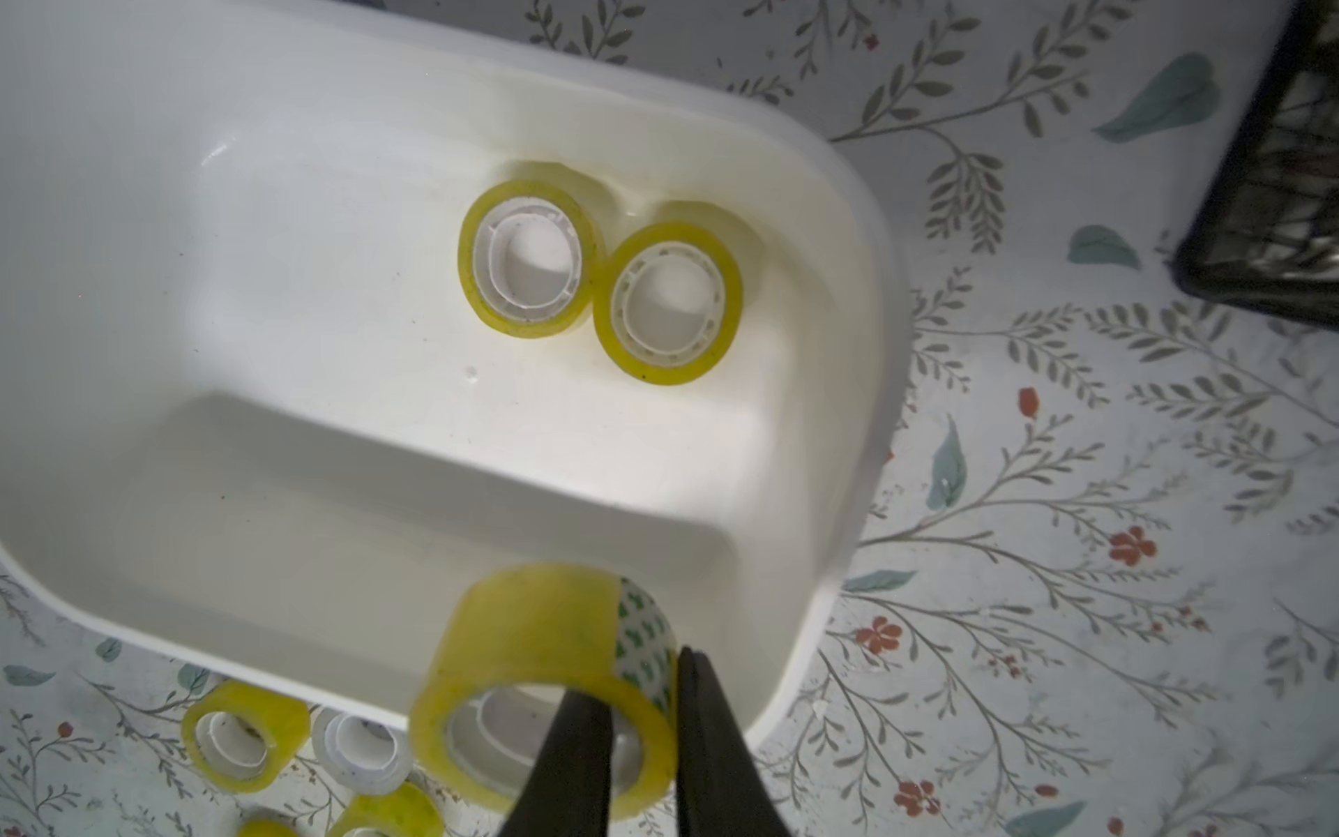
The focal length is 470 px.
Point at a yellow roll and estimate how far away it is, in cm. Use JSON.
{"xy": [676, 356], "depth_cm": 15.5}
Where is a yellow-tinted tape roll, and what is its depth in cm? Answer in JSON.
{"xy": [239, 754], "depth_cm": 22.1}
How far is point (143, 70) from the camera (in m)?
0.155
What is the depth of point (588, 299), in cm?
15.3
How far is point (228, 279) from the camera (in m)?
0.174
